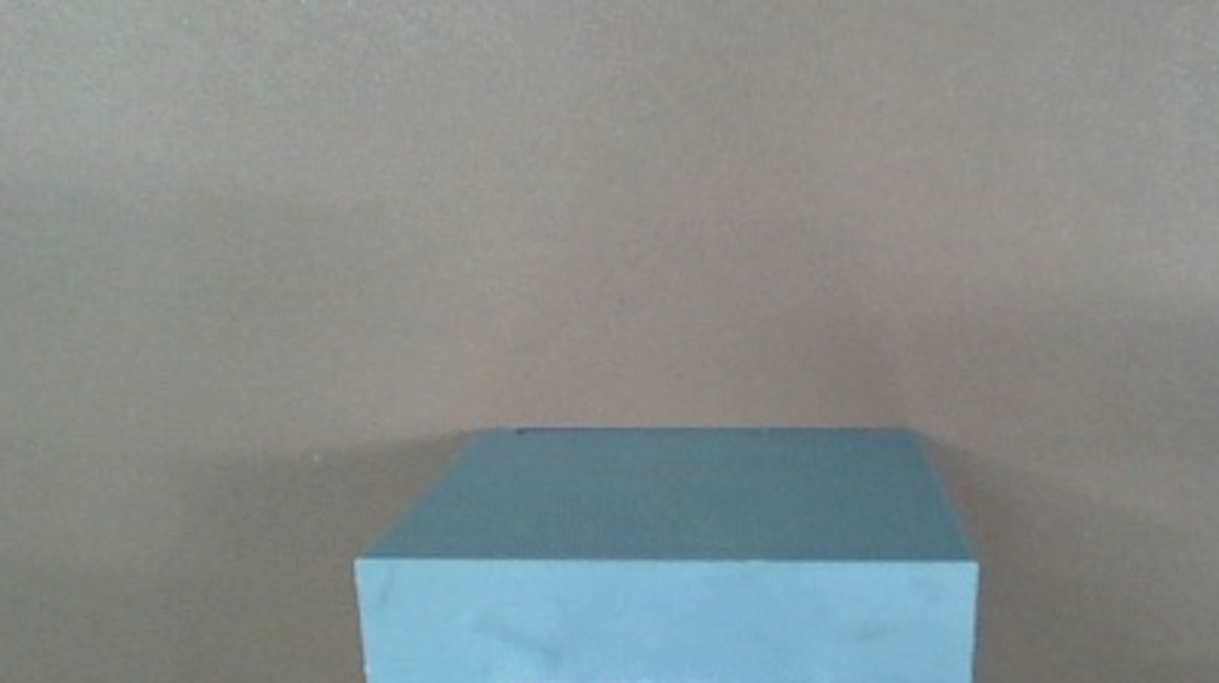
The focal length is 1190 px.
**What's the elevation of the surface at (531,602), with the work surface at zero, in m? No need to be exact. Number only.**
0.08

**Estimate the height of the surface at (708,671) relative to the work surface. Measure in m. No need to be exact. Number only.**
0.08

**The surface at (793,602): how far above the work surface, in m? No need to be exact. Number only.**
0.08

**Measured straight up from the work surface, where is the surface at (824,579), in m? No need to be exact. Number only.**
0.08

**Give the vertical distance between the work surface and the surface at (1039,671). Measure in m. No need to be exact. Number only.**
0.00

